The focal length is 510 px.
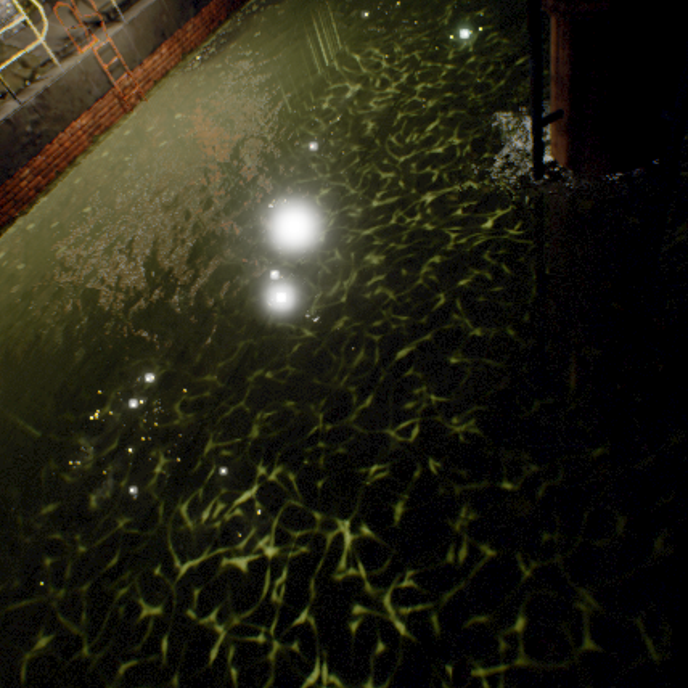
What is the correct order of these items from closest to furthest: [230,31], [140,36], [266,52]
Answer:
[140,36], [230,31], [266,52]

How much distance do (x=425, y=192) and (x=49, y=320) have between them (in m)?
8.41

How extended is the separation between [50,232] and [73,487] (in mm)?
4444

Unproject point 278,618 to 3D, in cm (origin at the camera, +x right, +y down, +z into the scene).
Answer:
(-92, 371, 743)

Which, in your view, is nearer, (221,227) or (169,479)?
(169,479)

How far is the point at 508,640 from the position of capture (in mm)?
6315

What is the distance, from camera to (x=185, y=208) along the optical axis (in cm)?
1113

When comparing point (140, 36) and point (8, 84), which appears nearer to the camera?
point (8, 84)

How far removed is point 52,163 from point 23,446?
5018 millimetres

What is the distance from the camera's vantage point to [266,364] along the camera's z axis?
9.98m

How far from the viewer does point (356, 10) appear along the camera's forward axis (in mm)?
18428

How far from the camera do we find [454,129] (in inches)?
510

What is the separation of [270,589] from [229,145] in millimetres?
9518

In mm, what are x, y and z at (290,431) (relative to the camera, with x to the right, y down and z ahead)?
(-945, 1447, 8910)

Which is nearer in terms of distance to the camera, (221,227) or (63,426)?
(63,426)

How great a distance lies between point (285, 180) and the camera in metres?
12.8

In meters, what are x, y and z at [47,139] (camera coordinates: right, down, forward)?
(-4.98, -3.44, 8.05)

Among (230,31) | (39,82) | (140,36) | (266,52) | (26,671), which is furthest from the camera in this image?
(266,52)

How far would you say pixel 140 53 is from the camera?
9258 millimetres

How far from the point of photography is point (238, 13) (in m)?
11.2

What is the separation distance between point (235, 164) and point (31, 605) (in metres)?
9.69

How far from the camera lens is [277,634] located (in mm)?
7320

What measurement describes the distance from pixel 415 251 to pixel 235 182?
198 inches
